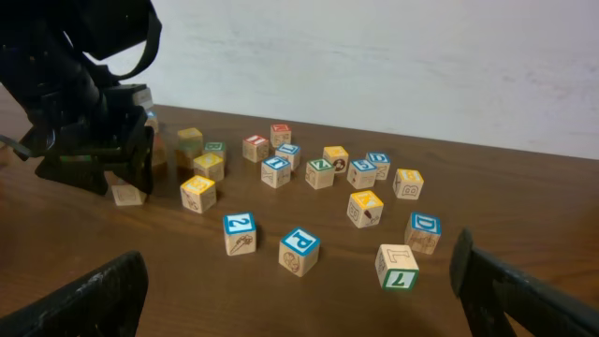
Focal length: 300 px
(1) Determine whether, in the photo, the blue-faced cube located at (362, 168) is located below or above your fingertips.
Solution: Above.
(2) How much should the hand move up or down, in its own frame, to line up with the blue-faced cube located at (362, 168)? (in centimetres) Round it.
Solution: 11 cm down.
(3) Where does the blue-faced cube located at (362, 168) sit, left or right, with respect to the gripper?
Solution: Right.
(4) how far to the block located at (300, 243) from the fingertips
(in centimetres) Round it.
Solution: 20 cm.
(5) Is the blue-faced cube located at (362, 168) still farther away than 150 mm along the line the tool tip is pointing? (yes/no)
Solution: Yes.
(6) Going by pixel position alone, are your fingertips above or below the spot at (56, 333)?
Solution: Above.
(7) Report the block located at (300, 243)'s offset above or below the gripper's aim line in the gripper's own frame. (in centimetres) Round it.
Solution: 12 cm down.
